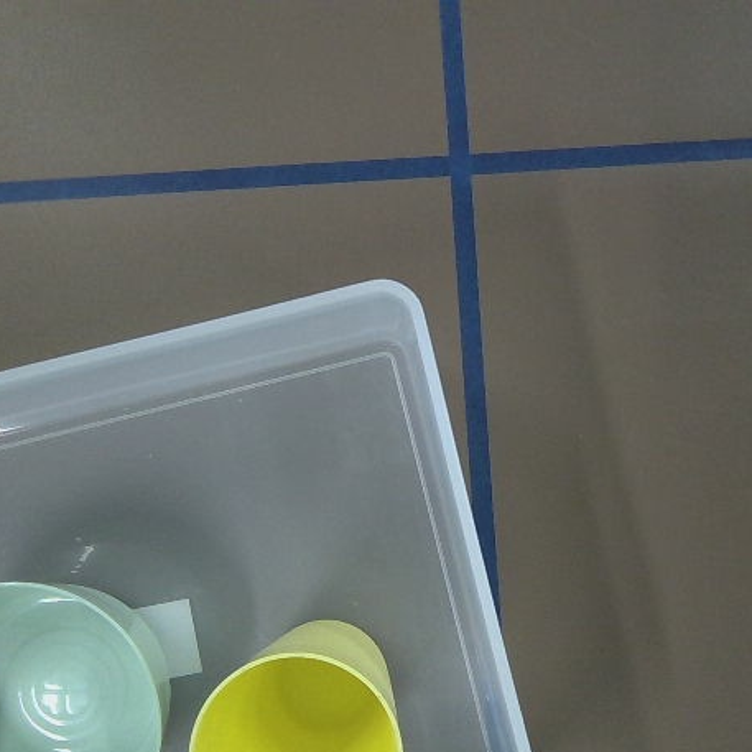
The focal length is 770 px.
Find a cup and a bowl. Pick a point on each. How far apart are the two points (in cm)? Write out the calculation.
Cup: at (295, 724), depth ~ 35.0 cm
Bowl: at (35, 690), depth ~ 34.8 cm
Gap in the image plane ~ 12.0 cm
Depth gap = 35.0 - 34.8 = 0.2 cm
Straight-line distance = sqrt(gap in the image plane**2 + depth gap**2) = sqrt(12.0**2 + 0.2**2) = 12.0 cm
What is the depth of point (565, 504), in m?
0.361
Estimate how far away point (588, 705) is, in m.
0.360
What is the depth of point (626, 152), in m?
0.366
